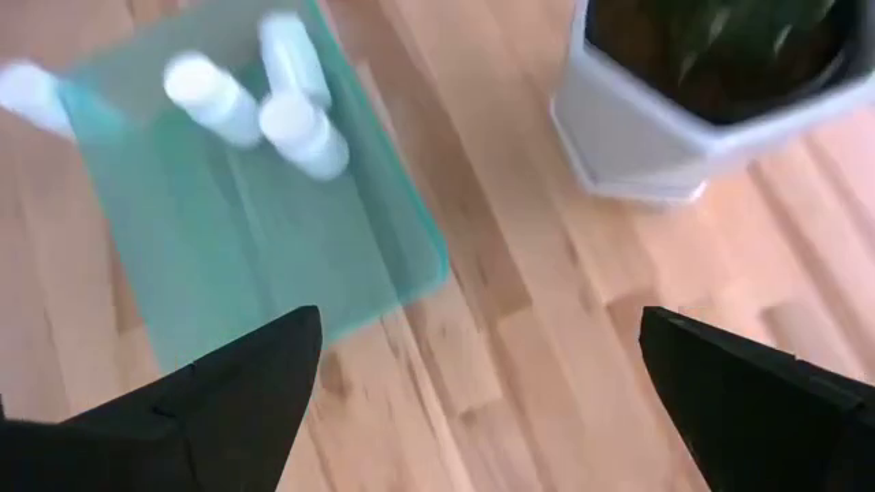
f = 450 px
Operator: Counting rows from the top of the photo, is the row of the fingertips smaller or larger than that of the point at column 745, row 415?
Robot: Smaller
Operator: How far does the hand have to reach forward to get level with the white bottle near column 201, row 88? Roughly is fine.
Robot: Roughly 21 cm
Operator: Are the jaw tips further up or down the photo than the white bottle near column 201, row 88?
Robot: Down
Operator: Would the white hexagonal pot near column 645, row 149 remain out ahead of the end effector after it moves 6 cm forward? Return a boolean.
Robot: True
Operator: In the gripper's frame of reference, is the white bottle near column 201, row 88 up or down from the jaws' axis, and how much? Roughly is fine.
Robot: Up by 5 cm
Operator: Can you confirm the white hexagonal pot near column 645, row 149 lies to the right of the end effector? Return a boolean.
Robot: True
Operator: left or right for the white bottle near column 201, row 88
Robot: Left
